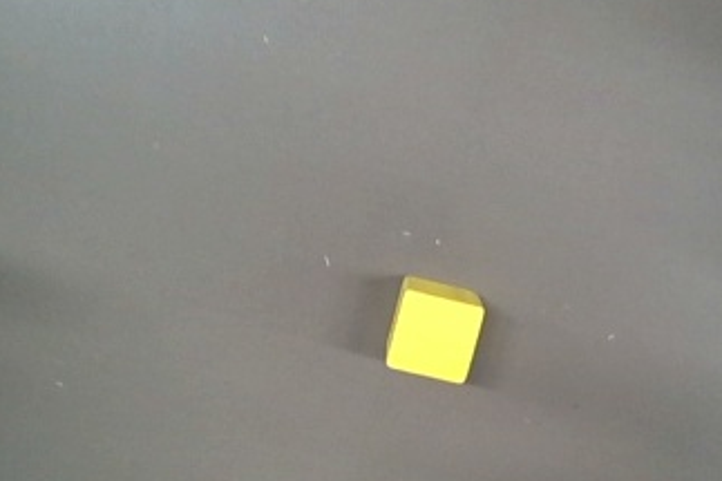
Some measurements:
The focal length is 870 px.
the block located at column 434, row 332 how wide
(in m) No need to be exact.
0.05 meters

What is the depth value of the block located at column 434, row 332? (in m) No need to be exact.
0.52 meters

